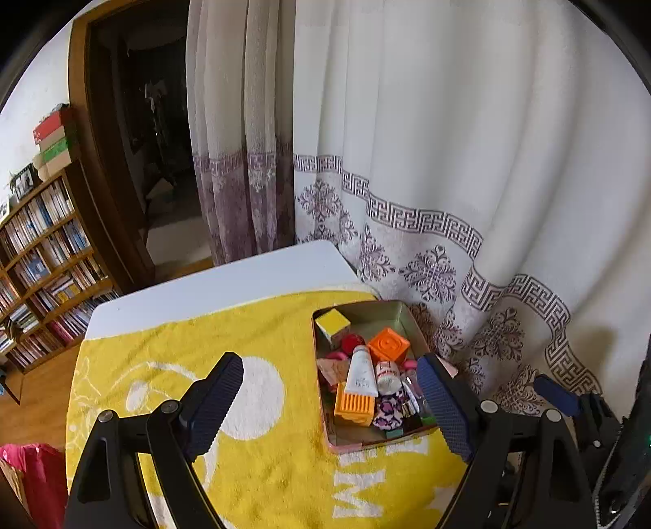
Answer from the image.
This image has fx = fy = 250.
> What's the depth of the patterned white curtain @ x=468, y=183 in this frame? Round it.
The patterned white curtain @ x=468, y=183 is at a depth of 32 centimetres.
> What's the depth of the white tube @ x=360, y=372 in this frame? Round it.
The white tube @ x=360, y=372 is at a depth of 34 centimetres.
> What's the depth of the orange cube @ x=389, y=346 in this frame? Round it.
The orange cube @ x=389, y=346 is at a depth of 39 centimetres.
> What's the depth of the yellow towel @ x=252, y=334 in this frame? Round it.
The yellow towel @ x=252, y=334 is at a depth of 47 centimetres.
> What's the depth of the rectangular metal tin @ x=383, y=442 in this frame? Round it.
The rectangular metal tin @ x=383, y=442 is at a depth of 28 centimetres.
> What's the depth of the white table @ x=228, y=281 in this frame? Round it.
The white table @ x=228, y=281 is at a depth of 59 centimetres.
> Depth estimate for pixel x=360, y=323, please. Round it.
Pixel x=360, y=323 lies at roughly 48 centimetres from the camera.
